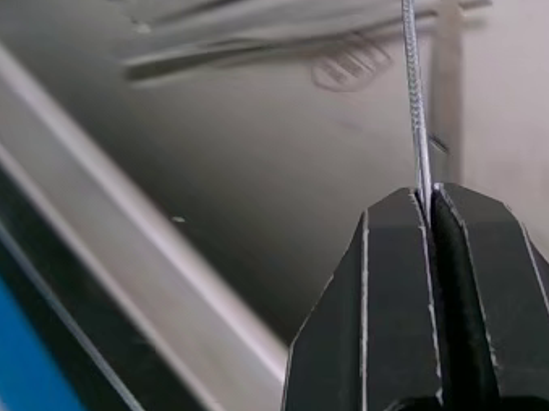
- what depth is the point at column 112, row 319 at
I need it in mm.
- That's 148 mm.
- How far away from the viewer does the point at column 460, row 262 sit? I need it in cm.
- The depth is 7.0 cm.
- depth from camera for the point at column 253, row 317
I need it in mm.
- Somewhere near 149 mm.
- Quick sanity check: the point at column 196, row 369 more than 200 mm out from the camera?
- no
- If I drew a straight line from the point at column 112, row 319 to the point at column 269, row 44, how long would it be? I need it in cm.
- Approximately 9.8 cm.
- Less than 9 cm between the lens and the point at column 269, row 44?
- no
